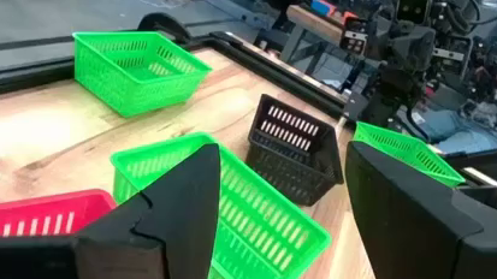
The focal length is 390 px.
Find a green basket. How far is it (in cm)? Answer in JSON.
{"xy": [113, 64], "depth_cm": 43.6}
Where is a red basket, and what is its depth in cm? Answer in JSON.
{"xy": [57, 214], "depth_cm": 23.9}
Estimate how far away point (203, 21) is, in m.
3.455
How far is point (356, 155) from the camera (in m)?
0.097
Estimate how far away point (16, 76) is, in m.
0.408
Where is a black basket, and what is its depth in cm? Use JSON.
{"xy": [300, 143], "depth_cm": 56.1}
